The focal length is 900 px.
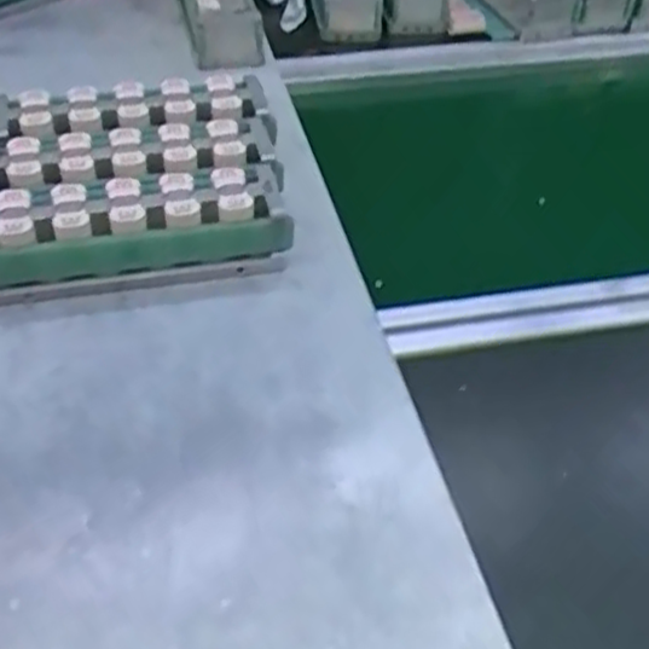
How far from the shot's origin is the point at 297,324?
21.63 inches

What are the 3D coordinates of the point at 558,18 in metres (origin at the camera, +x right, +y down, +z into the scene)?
(0.238, -0.311, 0.922)

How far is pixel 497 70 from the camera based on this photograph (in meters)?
0.913

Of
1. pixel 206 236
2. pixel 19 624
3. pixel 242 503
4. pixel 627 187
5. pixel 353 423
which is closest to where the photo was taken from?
pixel 19 624

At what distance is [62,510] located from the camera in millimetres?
442

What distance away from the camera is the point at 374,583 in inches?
16.56

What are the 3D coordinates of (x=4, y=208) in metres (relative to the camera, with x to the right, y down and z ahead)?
(-0.197, -0.072, 0.547)

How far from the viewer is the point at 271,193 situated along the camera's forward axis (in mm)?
581

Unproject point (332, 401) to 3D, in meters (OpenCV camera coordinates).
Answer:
(0.005, 0.044, 0.508)

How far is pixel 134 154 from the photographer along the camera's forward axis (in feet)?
1.990

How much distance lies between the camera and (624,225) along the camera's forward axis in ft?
3.533

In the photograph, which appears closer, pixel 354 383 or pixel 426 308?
pixel 354 383

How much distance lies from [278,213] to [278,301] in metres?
0.055

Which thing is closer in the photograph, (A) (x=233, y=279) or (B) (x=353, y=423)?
(B) (x=353, y=423)

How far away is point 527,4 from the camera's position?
91.4 centimetres

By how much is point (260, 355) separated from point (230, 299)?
0.182ft

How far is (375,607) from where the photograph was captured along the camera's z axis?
410 millimetres

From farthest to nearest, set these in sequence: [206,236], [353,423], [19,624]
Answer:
[206,236]
[353,423]
[19,624]

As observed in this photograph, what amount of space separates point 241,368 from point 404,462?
0.363 feet

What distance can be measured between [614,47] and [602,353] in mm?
500

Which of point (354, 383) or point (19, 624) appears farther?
point (354, 383)

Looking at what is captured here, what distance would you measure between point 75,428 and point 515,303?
305mm

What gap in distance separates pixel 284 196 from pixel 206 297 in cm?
9.1
